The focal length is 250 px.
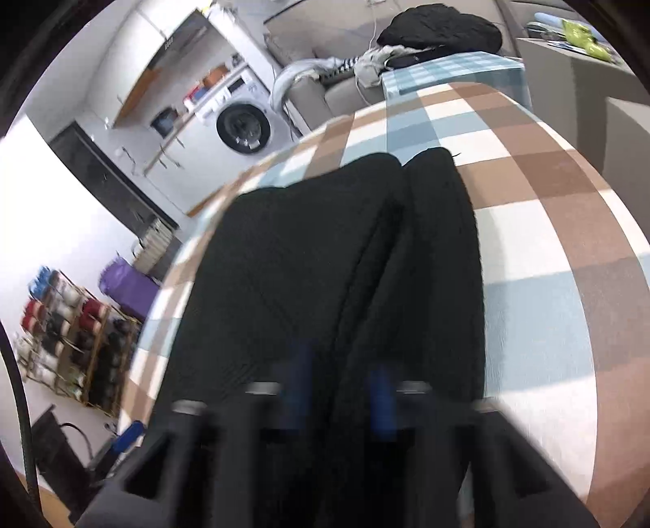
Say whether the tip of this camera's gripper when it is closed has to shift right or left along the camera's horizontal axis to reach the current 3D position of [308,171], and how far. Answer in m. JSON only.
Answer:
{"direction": "left", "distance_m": 0.037}

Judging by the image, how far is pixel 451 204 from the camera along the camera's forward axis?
143 millimetres

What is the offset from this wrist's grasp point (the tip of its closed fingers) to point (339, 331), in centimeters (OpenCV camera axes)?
(0.2, -1.0, 0.4)

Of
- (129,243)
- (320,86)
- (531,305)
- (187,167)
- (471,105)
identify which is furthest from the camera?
(187,167)

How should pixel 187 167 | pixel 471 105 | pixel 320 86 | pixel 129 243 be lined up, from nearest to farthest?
pixel 471 105 → pixel 320 86 → pixel 129 243 → pixel 187 167

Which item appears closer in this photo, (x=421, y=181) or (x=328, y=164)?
(x=421, y=181)

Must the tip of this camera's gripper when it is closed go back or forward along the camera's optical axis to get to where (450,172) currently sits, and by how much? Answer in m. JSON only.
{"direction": "forward", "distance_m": 0.034}

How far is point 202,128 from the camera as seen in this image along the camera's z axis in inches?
70.87

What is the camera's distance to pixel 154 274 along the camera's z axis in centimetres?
144.6

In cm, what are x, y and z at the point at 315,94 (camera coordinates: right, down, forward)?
(-12.8, -125.3, 130.4)

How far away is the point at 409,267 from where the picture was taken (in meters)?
0.137

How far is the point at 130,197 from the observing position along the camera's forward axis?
239.3 centimetres

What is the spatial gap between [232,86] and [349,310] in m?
2.183

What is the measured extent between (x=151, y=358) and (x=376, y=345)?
1.218 ft

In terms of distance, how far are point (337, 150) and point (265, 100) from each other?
6.015 ft

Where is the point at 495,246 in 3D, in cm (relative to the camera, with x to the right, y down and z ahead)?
(10.4, -2.3, 13.5)

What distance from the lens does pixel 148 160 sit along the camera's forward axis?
7.919 feet

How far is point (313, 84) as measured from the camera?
4.130 ft

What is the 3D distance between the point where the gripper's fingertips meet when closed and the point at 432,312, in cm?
5.4

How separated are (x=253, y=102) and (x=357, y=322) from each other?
2.071m

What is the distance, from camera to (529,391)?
0.084 metres

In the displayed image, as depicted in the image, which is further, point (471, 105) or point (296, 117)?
point (296, 117)

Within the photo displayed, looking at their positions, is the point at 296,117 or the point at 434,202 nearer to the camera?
the point at 434,202

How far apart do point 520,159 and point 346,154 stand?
0.209 m

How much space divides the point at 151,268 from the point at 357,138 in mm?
1700

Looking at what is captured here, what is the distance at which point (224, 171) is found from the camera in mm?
2229

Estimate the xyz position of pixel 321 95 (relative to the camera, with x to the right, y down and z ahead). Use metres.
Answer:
(-0.088, -1.257, 1.329)
